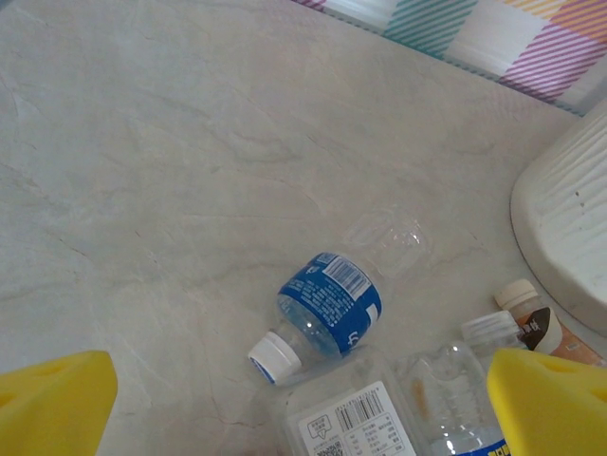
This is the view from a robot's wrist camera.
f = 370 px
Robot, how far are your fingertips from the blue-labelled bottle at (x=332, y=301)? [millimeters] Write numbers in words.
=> one hundred forty-seven millimetres
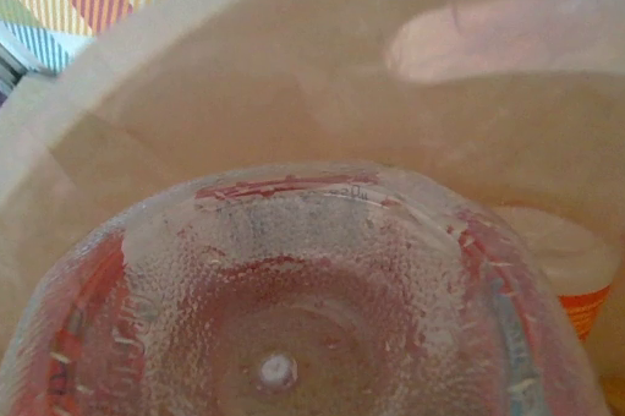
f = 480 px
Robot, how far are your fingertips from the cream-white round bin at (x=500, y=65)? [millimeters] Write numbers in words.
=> one hundred ten millimetres
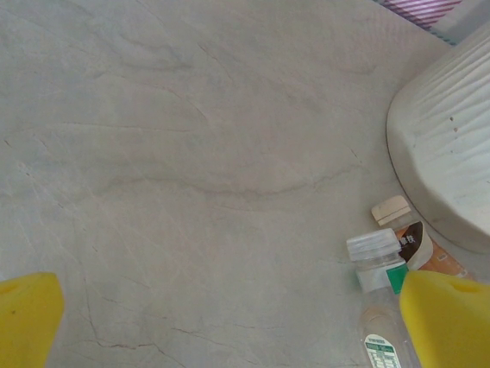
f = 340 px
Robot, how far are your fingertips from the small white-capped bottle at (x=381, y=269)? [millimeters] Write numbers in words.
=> two hundred seventeen millimetres
